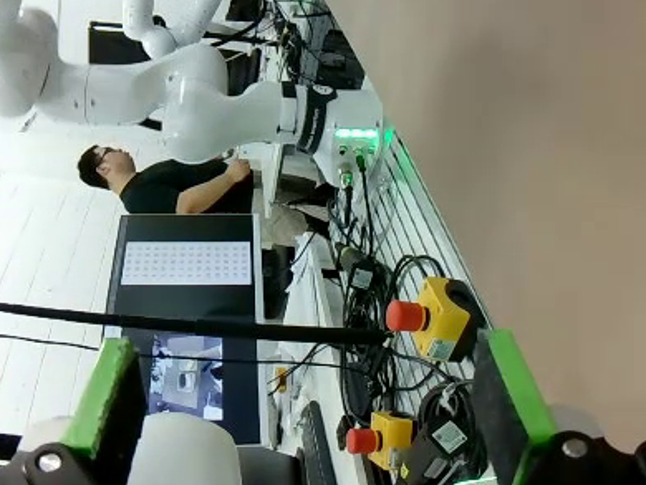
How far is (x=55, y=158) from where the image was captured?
14.318 ft

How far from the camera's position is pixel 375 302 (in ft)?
3.442

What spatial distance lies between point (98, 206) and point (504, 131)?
4082 mm

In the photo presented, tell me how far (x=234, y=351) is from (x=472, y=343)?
0.733 metres

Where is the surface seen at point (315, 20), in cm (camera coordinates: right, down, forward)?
(-2.6, -80.4, 207.4)

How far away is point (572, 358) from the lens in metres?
0.310

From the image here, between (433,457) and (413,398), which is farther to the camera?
(413,398)

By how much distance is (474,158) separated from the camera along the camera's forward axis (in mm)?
445

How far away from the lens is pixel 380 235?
1066mm

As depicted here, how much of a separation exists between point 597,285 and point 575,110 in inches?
4.06

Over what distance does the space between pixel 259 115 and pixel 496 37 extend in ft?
2.206

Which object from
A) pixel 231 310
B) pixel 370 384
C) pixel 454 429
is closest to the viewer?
pixel 454 429

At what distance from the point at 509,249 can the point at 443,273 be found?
0.421 metres

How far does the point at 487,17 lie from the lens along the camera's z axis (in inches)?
16.94

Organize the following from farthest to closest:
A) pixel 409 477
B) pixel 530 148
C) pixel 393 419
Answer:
pixel 393 419
pixel 409 477
pixel 530 148

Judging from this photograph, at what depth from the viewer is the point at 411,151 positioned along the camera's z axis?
0.567m

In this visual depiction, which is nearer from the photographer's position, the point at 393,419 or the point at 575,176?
the point at 575,176

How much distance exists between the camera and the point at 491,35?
42.5 cm

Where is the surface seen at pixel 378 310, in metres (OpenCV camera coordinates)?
(0.095, 0.117, 1.021)

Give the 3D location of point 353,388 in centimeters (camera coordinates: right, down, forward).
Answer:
(5.5, 26.4, 106.3)

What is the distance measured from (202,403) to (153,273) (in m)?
0.365

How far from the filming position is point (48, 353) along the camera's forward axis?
3056 mm

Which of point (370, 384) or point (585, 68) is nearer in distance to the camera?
point (585, 68)
